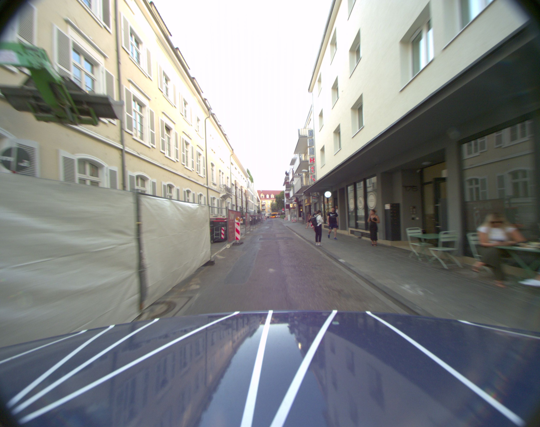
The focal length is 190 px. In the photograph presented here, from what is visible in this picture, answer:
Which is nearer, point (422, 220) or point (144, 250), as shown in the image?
point (144, 250)

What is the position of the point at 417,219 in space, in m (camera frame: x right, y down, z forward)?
(5.84, 0.15, 7.58)

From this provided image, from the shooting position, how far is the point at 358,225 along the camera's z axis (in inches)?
472

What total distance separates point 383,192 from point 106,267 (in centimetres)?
906

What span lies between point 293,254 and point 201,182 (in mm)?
13958

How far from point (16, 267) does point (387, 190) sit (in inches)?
384

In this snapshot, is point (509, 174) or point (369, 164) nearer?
point (509, 174)

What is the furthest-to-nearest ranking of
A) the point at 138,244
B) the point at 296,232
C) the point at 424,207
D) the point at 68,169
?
the point at 296,232 > the point at 424,207 > the point at 68,169 > the point at 138,244

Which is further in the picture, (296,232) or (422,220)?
(296,232)

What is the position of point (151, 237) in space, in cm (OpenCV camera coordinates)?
(-193, 35, 306)

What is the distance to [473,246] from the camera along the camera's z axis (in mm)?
3959

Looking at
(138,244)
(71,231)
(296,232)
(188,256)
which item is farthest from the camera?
(296,232)

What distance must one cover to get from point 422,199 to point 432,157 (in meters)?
2.67

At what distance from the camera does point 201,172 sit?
1916cm

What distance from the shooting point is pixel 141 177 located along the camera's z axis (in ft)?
33.0

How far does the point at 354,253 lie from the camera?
7.51 m

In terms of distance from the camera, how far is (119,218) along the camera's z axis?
2.48 m

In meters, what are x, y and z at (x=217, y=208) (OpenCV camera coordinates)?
(-6.66, -0.91, 23.70)

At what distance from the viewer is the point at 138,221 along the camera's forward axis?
9.29 ft

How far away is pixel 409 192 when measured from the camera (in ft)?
24.8

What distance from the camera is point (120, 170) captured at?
28.5ft

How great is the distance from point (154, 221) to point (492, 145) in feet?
25.7

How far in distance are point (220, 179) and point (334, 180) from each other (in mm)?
18690
